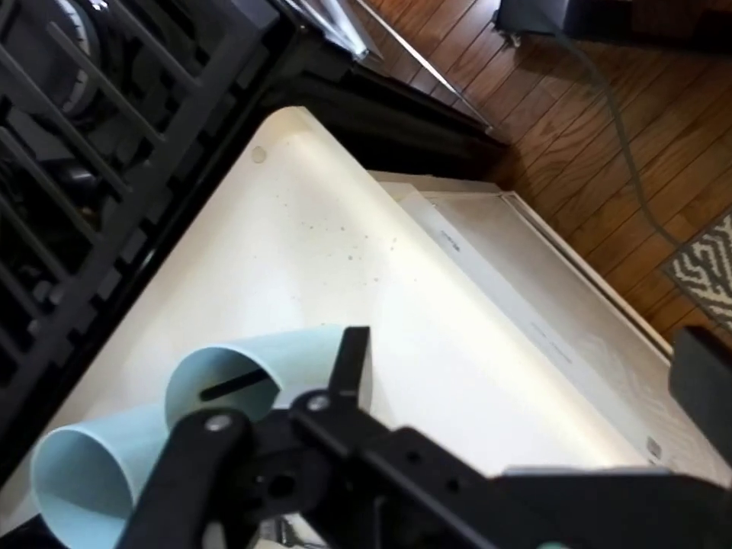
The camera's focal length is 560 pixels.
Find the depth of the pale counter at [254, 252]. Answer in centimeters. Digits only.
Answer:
44.9
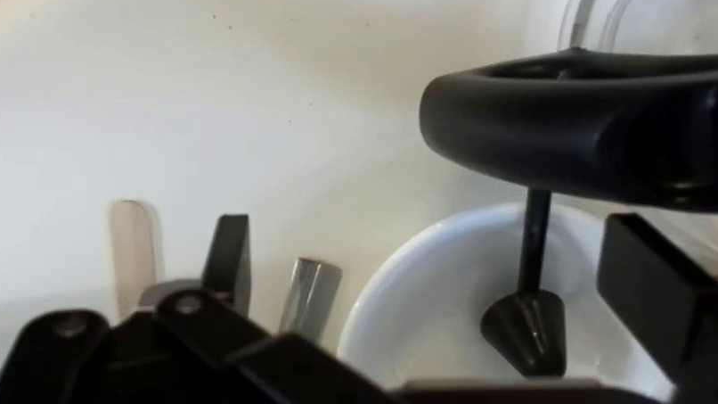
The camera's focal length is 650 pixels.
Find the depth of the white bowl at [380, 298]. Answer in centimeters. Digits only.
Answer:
25.8
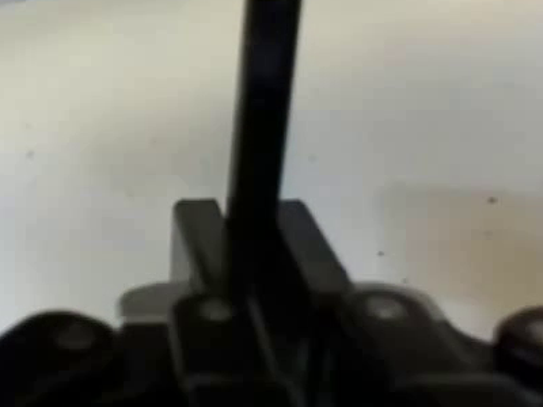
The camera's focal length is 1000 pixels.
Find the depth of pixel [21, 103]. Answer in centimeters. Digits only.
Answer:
18.0
